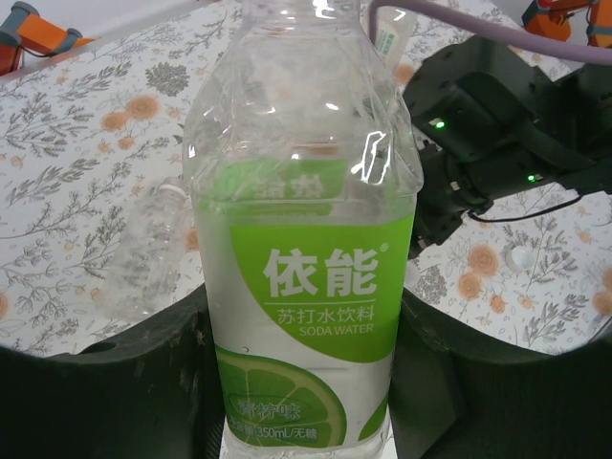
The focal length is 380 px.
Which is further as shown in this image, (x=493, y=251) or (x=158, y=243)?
(x=493, y=251)

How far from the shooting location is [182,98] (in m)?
0.51

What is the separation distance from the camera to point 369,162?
3.17 inches

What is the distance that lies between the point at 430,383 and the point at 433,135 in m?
0.21

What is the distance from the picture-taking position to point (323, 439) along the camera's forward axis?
0.11 meters

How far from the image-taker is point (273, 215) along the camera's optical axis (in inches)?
3.16

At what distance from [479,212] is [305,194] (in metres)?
0.29

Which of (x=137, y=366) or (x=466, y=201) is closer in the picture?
(x=137, y=366)

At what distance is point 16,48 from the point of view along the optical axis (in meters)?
0.51

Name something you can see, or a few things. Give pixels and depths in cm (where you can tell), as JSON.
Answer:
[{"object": "upright green-labelled bottle", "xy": [306, 239], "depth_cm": 8.2}, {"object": "clear bottle", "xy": [153, 249]}]

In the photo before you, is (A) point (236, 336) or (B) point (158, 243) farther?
(B) point (158, 243)

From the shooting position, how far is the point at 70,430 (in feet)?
0.15

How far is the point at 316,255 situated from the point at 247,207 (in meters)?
0.02

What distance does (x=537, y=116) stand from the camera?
228 millimetres

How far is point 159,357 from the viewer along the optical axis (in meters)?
0.07

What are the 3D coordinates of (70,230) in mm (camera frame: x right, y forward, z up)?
(-266, 425, -1)

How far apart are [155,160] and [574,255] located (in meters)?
0.56

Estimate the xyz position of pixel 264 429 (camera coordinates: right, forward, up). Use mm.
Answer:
(-11, 106, -57)
